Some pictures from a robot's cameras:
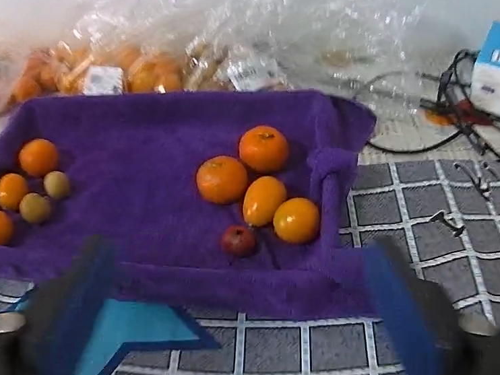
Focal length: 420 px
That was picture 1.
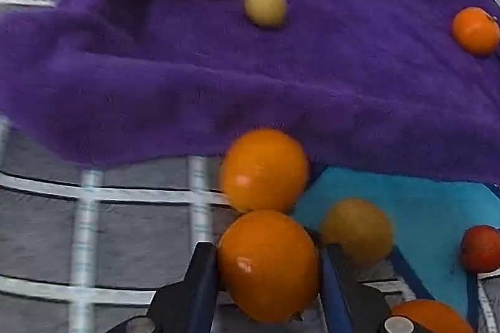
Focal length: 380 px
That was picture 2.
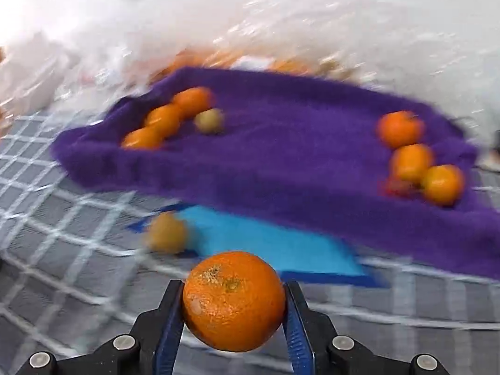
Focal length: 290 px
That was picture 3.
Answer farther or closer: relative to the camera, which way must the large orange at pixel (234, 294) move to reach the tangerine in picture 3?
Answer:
Farther.
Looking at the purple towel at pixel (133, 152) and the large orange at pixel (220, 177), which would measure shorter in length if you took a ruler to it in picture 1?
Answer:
The large orange.
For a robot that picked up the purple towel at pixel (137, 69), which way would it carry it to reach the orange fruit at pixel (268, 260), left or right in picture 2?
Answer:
Right.
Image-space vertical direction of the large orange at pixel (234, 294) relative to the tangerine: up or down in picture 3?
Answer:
Down.
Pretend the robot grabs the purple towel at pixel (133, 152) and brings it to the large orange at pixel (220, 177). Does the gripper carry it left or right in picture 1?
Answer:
Right.
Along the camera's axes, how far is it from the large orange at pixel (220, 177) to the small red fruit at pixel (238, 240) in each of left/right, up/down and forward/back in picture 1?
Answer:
Right 0.015 m, down 0.041 m and back 0.039 m.
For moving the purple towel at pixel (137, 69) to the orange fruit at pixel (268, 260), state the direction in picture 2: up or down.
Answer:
Down.
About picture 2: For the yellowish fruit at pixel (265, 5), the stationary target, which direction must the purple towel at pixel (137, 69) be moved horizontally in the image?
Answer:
Right.
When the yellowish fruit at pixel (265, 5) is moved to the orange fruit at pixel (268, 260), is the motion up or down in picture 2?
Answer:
Down.
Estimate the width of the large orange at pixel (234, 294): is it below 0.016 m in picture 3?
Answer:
No.
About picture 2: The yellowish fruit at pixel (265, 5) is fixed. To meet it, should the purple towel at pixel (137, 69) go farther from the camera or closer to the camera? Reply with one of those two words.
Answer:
Farther.
